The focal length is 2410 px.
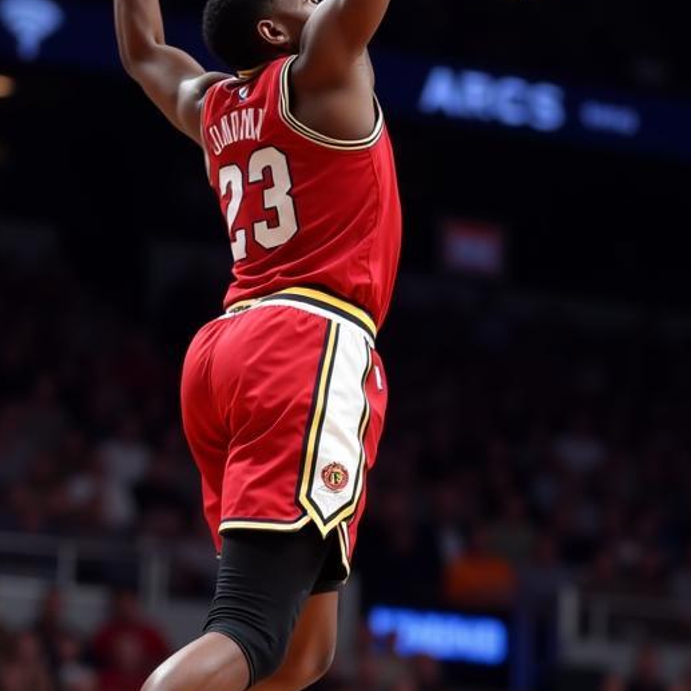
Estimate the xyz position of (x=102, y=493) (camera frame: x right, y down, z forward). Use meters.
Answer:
(-1.60, 0.97, 15.74)

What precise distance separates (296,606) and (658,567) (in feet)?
41.6

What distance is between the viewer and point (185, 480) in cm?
1673

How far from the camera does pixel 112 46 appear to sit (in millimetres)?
17817

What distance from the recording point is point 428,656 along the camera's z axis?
50.1 feet

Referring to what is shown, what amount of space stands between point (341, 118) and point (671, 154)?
15.1 metres

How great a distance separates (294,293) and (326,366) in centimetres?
21

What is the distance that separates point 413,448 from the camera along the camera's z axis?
702 inches

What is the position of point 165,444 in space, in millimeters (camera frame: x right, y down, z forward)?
(-1249, 684, 16628)

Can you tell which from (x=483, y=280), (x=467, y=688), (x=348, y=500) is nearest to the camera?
(x=348, y=500)

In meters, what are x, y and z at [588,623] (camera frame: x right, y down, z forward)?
(1.75, 2.00, 17.28)

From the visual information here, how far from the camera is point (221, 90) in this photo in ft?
17.6

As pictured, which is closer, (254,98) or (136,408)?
(254,98)

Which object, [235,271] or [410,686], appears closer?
[235,271]

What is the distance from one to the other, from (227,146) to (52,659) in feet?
29.5

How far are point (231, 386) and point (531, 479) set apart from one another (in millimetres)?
13332

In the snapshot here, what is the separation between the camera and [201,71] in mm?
5890

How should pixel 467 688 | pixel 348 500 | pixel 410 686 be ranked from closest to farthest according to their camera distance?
1. pixel 348 500
2. pixel 410 686
3. pixel 467 688

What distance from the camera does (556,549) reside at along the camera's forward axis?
1745 centimetres

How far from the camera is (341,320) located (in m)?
5.11

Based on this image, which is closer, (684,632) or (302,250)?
(302,250)

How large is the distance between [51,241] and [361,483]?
15225 mm

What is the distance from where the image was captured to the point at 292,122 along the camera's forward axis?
201 inches
